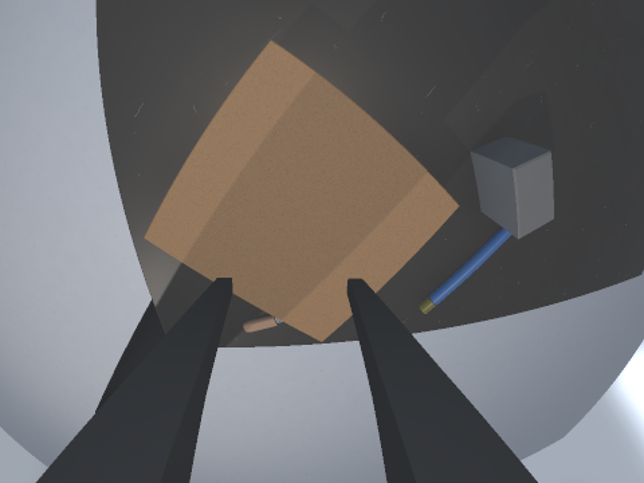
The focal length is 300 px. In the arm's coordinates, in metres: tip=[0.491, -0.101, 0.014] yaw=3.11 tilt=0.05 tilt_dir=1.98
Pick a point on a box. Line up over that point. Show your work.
Box: at (298, 197)
Going straight down, the gripper lands at: (288, 224)
Offset right in the image ≈ 0.006 m
Offset up in the image ≈ 0.019 m
Image right, in the arm's axes = (cos(yaw), sin(yaw)) = (cos(3.11), sin(3.11)) = (-1.000, 0.032)
Image up, in the arm's axes = (-sin(yaw), cos(yaw)) = (-0.032, -1.000)
Move = offset right × image right + offset up × image up = 0.006 × (-1.000, 0.032) + 0.019 × (-0.032, -1.000) = (-0.007, -0.019) m
Goal = tip + move = (0.491, -0.101) + (-0.007, -0.019) = (0.484, -0.120) m
Length of the move = √((-0.007)² + (-0.019)²) = 0.02025 m
Already lined up (within 0.02 m)? 0.02025 ≥ 0.02, so no
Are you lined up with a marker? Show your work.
Marker: at (466, 270)
Going straight down, the gripper lands at: (288, 224)
Offset right in the image ≈ 0.175 m
Offset up in the image ≈ -0.061 m
Image right, in the arm's axes = (cos(yaw), sin(yaw)) = (cos(3.11), sin(3.11)) = (-1.000, 0.032)
Image up, in the arm's axes = (-sin(yaw), cos(yaw)) = (-0.032, -1.000)
Move = offset right × image right + offset up × image up = 0.175 × (-1.000, 0.032) + (-0.061) × (-0.032, -1.000) = (-0.173, 0.067) m
Goal = tip + move = (0.491, -0.101) + (-0.173, 0.067) = (0.318, -0.034) m
Length of the move = √((-0.173)² + 0.067²) = 0.186 m
Lined up (within 0.02 m)? 0.186 ≥ 0.02, so no
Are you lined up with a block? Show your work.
Block: at (514, 184)
Going straight down, the gripper lands at: (288, 224)
Offset right in the image ≈ 0.159 m
Offset up in the image ≈ 0.041 m
Image right, in the arm's axes = (cos(yaw), sin(yaw)) = (cos(3.11), sin(3.11)) = (-1.000, 0.032)
Image up, in the arm's axes = (-sin(yaw), cos(yaw)) = (-0.032, -1.000)
Move = offset right × image right + offset up × image up = 0.159 × (-1.000, 0.032) + 0.041 × (-0.032, -1.000) = (-0.160, -0.036) m
Goal = tip + move = (0.491, -0.101) + (-0.160, -0.036) = (0.331, -0.137) m
Length of the move = √((-0.160)² + (-0.036)²) = 0.164 m
Lined up (within 0.02 m)? 0.164 ≥ 0.02, so no
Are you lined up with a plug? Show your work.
Plug: at (260, 324)
Going straight down, the gripper lands at: (288, 224)
Offset right in the image ≈ -0.026 m
Offset up in the image ≈ -0.119 m
Image right, in the arm's axes = (cos(yaw), sin(yaw)) = (cos(3.11), sin(3.11)) = (-1.000, 0.032)
Image up, in the arm's axes = (-sin(yaw), cos(yaw)) = (-0.032, -1.000)
Move = offset right × image right + offset up × image up = -0.026 × (-1.000, 0.032) + (-0.119) × (-0.032, -1.000) = (0.030, 0.118) m
Goal = tip + move = (0.491, -0.101) + (0.030, 0.118) = (0.521, 0.017) m
Length of the move = √(0.030² + 0.118²) = 0.122 m
Lined up (within 0.02 m)? 0.122 ≥ 0.02, so no
